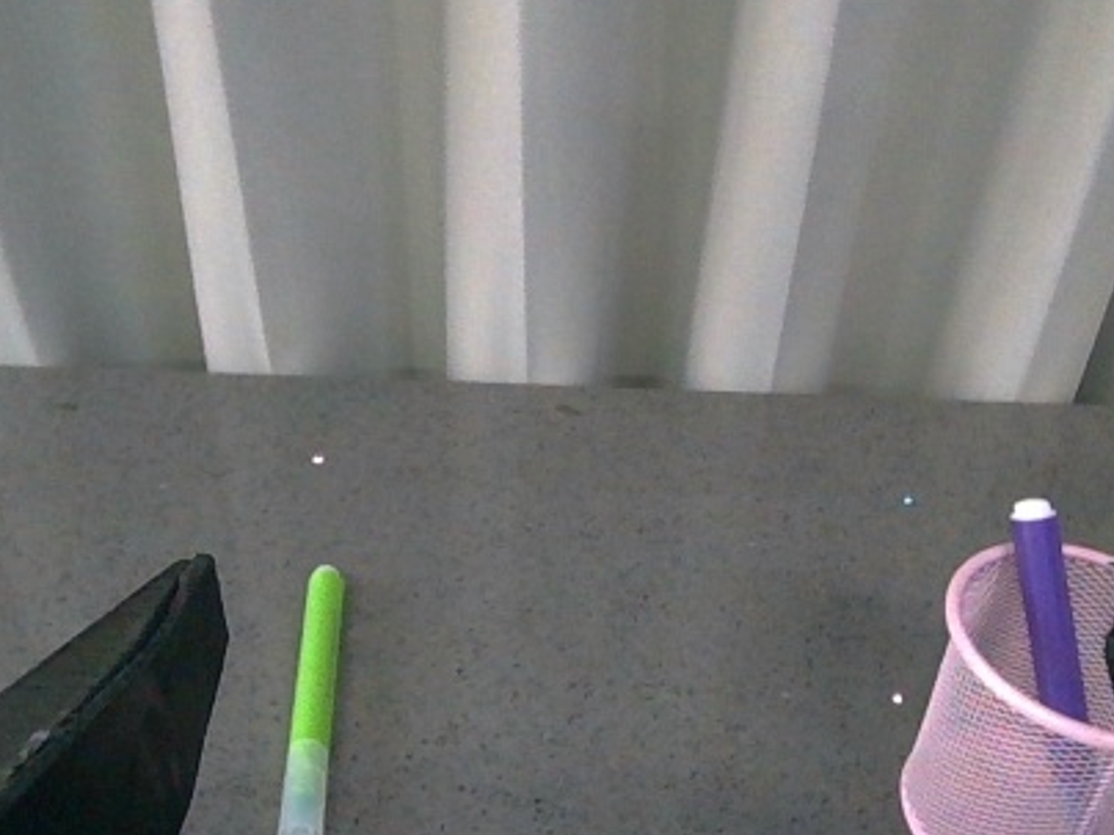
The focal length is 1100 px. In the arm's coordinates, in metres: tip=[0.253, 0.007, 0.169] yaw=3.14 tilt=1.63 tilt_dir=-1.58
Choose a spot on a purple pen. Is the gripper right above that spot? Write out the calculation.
Purple pen: at (1032, 516)
Where the gripper would land: below the image
Error right in the image ≈ 0.160 m
Error up in the image ≈ 0.232 m
Image right, in the arm's axes = (cos(yaw), sin(yaw)) = (cos(3.14), sin(3.14)) = (-1.000, 0.002)
Image up, in the arm's axes = (-sin(yaw), cos(yaw)) = (-0.002, -1.000)
Move = error right * image right + error up * image up = 0.160 * (-1.000, 0.002) + 0.232 * (-0.002, -1.000) = (-0.160, -0.232) m
Target = tip + move = (0.253, 0.007) + (-0.160, -0.232) = (0.093, -0.225) m
Distance to move = sqrt((-0.160)^2 + (-0.232)^2) = 0.282 m
Lined up (within 0.02 m)? 0.282 >= 0.02, so no
